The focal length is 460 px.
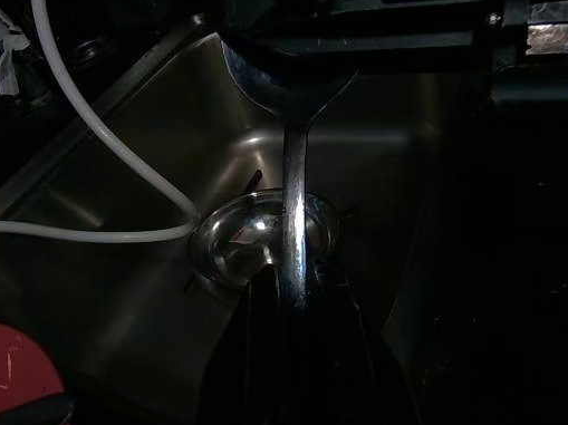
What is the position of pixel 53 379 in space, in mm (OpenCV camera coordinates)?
(-102, 74, 192)

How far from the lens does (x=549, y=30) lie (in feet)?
0.305

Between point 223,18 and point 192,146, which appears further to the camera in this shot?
point 192,146

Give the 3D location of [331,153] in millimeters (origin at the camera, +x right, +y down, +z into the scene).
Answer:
(66, -83, 643)

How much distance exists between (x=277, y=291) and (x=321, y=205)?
0.425 m

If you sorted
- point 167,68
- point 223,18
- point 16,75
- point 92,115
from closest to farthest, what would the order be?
point 223,18 → point 92,115 → point 16,75 → point 167,68

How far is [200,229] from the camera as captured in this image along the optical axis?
1.618 ft

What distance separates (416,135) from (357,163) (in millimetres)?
83

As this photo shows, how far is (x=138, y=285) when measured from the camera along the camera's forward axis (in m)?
0.519

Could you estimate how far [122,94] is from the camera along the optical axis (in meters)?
0.520

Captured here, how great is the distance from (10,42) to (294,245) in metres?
0.464

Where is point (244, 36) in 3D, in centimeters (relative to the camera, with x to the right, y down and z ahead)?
(-1.0, -4.4, 11.3)

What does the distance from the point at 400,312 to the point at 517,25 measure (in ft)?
0.495

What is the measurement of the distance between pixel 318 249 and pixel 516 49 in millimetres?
406

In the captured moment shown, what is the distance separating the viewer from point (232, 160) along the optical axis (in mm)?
660

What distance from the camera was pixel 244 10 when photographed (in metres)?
0.112

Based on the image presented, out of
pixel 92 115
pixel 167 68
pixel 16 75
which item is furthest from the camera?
pixel 167 68

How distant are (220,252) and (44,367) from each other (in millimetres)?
301

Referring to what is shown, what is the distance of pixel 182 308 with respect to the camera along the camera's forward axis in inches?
19.99

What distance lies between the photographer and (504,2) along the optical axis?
0.093 meters

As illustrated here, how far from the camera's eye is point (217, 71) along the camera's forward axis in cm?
61.6

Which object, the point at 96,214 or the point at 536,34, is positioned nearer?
the point at 536,34

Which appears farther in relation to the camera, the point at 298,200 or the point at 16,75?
the point at 16,75
